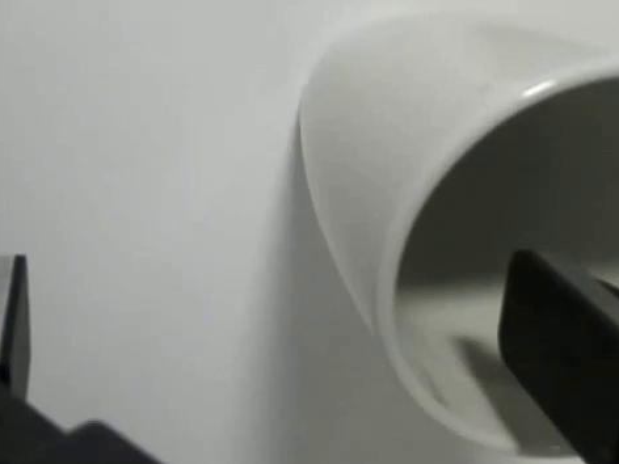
Input: How far away from the viewer does point [386, 226] sit?
A) 15.1 cm B) 25.4 cm C) 71.7 cm D) 42.7 cm
Output: A) 15.1 cm
Input: whether point [579, 409] is farther from the viewer than point [457, 289]
A) No B) Yes
Output: A) No
Input: From where this photo was taken, how far away is point [337, 62]?
A) 92.9 cm B) 22.9 cm C) 46.2 cm
Output: B) 22.9 cm
Input: what's the real distance point [457, 289] to point [321, 404]
A) 4.1 cm B) 8.3 cm C) 16.8 cm
Output: B) 8.3 cm
